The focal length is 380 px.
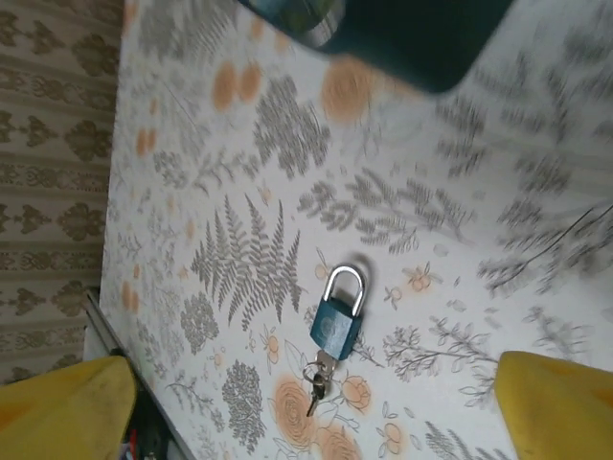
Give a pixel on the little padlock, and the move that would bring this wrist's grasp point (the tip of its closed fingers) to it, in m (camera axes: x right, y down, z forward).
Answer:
(337, 316), offset (0.013, 0.009, 0.098)

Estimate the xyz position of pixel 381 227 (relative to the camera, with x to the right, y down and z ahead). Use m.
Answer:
(0.035, -0.001, 0.182)

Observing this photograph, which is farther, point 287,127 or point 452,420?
point 287,127

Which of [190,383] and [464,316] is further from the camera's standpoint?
[190,383]

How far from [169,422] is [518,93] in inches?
15.89

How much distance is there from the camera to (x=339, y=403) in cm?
19.8

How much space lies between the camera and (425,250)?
0.163 metres

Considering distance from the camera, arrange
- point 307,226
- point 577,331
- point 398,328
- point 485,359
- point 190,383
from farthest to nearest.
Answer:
1. point 190,383
2. point 307,226
3. point 398,328
4. point 485,359
5. point 577,331

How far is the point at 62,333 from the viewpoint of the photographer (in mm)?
666

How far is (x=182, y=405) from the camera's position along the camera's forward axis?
13.80 inches

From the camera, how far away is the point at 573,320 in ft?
0.396

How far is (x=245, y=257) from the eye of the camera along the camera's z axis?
27.3 centimetres

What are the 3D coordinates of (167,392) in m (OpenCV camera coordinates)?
(-0.146, 0.167, 0.380)

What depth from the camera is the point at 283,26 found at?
12.1cm

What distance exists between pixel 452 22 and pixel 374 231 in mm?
94

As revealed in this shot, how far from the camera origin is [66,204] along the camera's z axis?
0.634 metres

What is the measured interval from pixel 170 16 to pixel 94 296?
1.579 ft

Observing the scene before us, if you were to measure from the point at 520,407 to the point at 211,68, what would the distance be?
334 mm
